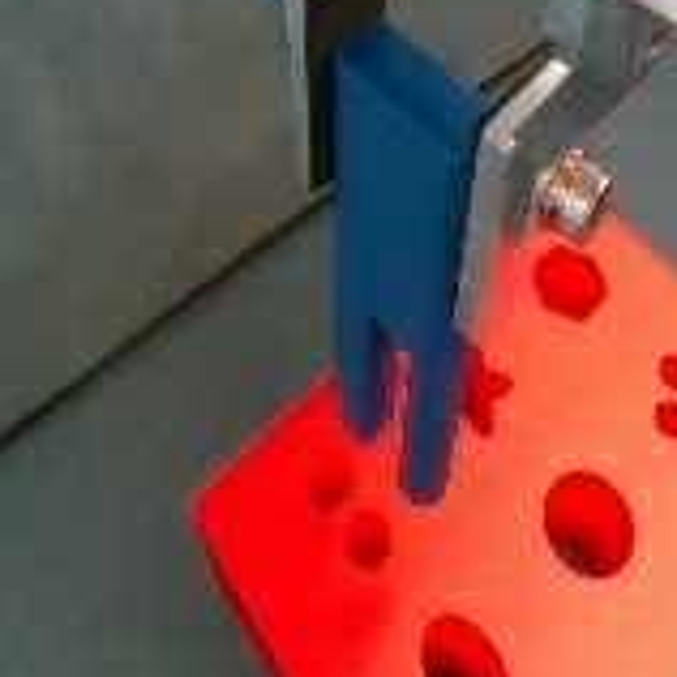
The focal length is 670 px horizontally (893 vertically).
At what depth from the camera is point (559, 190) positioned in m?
0.106

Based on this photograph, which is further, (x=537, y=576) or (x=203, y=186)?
(x=203, y=186)

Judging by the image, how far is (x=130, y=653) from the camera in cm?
29.1

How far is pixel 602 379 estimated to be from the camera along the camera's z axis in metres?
0.291

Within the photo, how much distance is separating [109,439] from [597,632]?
239 mm

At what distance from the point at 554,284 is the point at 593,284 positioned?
0.061 ft

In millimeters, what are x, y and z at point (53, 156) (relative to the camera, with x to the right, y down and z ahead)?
(-144, -69, 345)

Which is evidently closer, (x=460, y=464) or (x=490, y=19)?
(x=460, y=464)

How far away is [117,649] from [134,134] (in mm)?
195

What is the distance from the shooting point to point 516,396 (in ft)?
0.945

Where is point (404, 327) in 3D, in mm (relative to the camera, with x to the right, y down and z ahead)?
(15, -2, 154)

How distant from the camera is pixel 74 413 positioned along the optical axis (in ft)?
1.152

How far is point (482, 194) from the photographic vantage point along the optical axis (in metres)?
0.113

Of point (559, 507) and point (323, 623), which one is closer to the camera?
point (323, 623)

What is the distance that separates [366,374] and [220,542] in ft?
0.358

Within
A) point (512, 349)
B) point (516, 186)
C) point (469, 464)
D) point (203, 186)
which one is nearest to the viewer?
point (516, 186)

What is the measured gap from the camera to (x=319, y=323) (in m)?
0.374

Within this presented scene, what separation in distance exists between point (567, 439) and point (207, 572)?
0.544 feet

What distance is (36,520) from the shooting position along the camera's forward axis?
0.323 metres

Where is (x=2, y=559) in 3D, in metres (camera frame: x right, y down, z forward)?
(-0.156, 0.077, 0.314)

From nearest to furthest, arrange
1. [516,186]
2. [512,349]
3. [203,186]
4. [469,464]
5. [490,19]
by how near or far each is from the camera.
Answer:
[516,186], [469,464], [512,349], [203,186], [490,19]

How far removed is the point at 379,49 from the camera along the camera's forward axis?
135mm

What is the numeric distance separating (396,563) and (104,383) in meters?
0.185
